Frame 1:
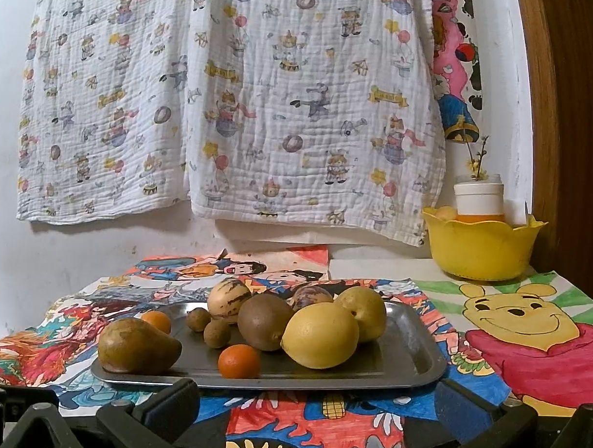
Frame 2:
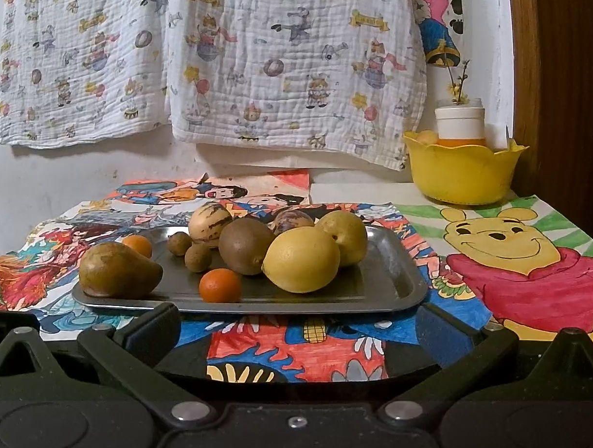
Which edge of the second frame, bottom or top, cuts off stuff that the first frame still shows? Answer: Top.
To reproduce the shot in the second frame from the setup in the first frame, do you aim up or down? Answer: Down.
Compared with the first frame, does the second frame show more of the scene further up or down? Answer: Down.
